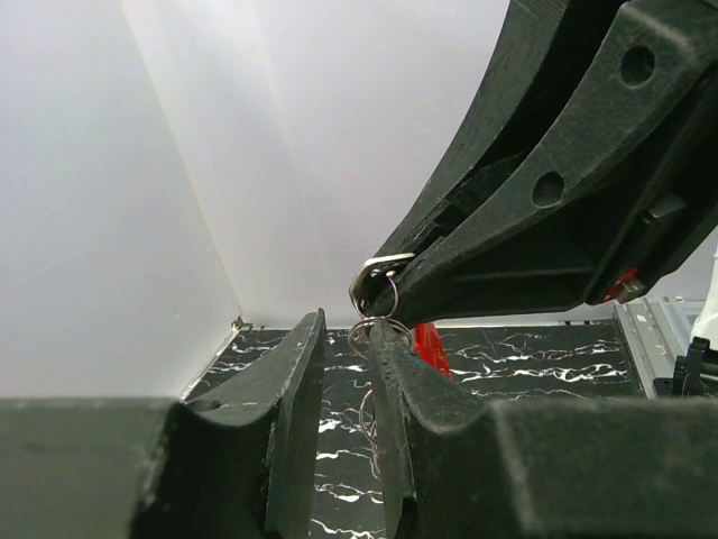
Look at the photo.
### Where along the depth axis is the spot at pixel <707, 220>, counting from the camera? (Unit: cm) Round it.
12

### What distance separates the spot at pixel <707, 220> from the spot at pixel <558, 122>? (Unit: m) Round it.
0.05

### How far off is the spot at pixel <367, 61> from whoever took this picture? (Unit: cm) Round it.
64

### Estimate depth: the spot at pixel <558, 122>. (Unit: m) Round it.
0.11

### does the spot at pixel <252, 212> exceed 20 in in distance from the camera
yes

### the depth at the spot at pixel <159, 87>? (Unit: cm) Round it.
77

